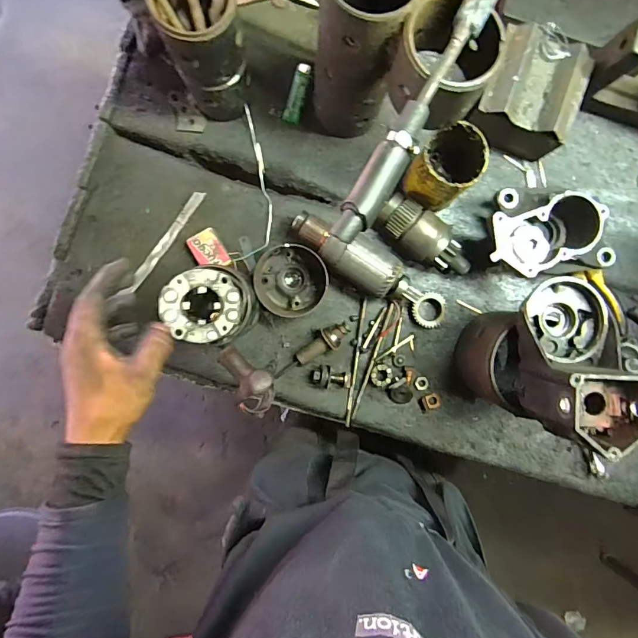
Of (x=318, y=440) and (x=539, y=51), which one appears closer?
(x=539, y=51)

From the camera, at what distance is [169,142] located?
568 mm

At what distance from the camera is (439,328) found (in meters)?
0.576

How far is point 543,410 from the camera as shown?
0.402m

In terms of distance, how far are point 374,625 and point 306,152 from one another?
0.517 metres

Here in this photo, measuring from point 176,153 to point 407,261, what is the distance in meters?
0.353

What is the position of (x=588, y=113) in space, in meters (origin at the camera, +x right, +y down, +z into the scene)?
(0.394, -0.301, 0.568)

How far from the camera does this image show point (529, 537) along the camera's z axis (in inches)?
58.06

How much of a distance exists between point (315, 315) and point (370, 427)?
17.1cm

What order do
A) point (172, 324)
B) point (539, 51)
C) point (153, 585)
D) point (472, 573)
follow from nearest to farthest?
1. point (472, 573)
2. point (172, 324)
3. point (539, 51)
4. point (153, 585)

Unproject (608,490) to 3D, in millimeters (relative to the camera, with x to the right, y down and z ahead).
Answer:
(407, 239, 569)

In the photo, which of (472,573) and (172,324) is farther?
(172,324)

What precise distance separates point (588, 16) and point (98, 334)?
3.203 feet

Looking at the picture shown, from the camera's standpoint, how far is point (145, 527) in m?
1.394

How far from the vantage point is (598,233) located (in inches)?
18.92

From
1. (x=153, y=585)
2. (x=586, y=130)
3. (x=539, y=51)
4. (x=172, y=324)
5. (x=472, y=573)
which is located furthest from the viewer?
(x=153, y=585)

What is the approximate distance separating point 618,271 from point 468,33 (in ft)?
1.439

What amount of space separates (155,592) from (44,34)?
1.947m

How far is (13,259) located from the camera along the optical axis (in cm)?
150.9

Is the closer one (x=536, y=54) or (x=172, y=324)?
(x=172, y=324)

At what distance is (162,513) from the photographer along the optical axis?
140.5cm

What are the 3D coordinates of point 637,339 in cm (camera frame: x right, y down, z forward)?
(45.9, 2.9, 57.0)

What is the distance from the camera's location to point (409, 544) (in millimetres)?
369
